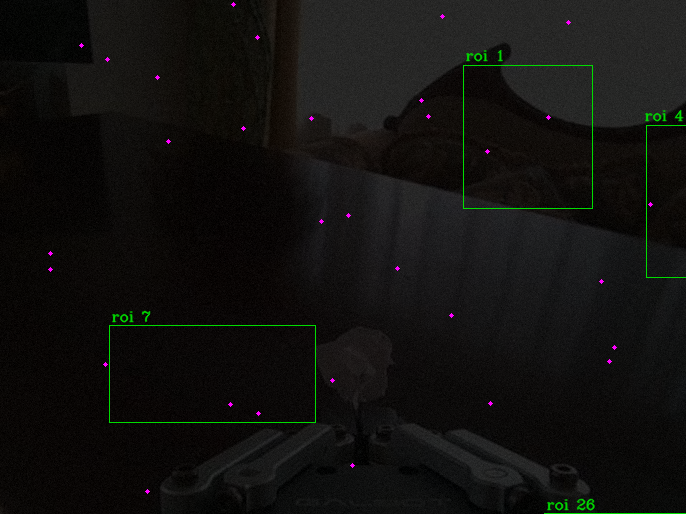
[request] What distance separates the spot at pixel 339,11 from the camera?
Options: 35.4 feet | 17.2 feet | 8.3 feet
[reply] 8.3 feet
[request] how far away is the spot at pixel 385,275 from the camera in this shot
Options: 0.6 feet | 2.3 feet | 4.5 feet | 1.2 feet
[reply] 1.2 feet
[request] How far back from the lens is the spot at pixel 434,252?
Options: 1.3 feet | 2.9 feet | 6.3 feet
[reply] 1.3 feet
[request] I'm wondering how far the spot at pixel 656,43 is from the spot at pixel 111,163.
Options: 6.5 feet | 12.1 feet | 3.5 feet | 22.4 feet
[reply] 6.5 feet
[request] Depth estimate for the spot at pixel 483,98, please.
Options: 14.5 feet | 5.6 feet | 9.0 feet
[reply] 5.6 feet
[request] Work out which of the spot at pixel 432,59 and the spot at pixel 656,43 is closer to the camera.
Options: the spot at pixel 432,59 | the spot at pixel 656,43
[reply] the spot at pixel 656,43
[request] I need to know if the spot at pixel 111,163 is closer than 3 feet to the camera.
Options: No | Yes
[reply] Yes
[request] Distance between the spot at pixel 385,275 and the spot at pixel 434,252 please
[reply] 0.2 feet
